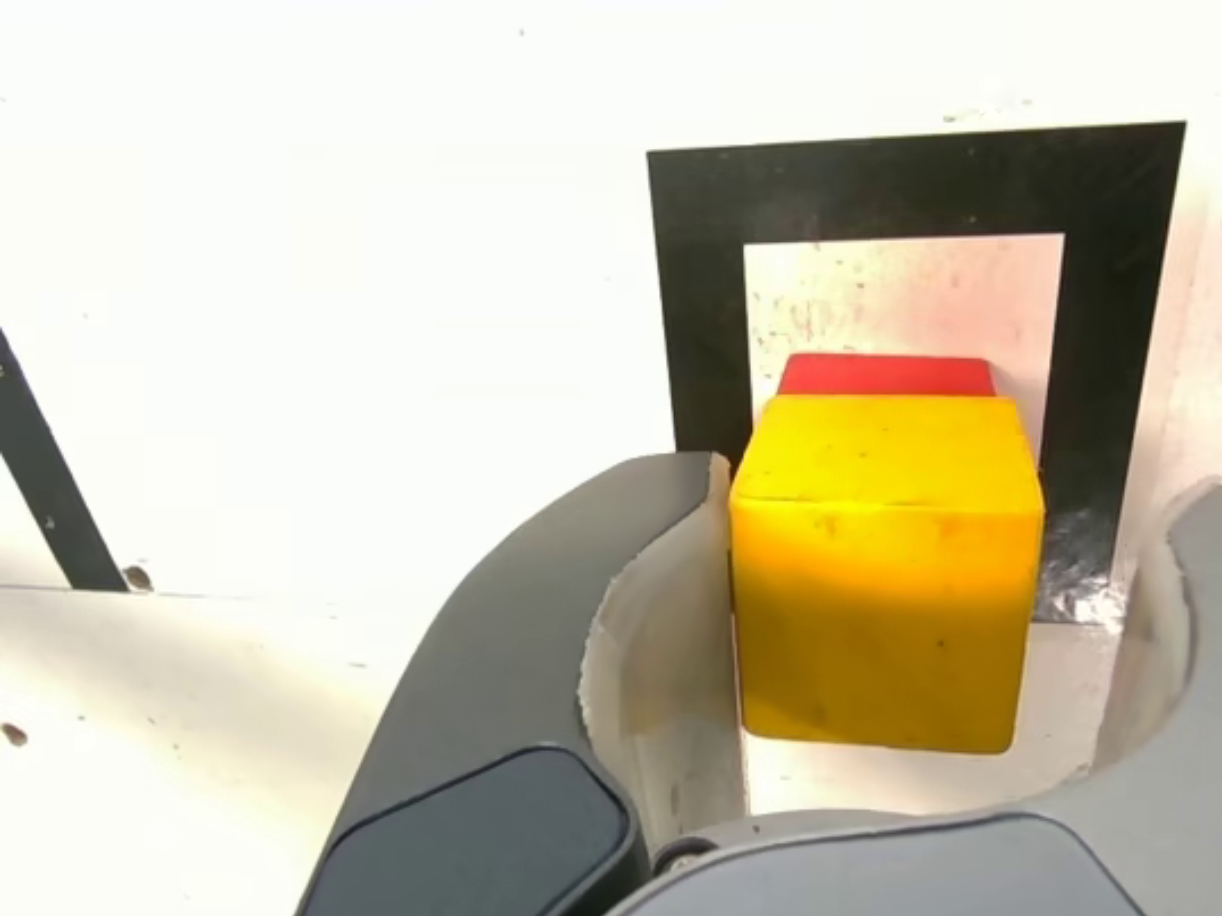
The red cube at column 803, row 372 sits 6.8 in from the camera.
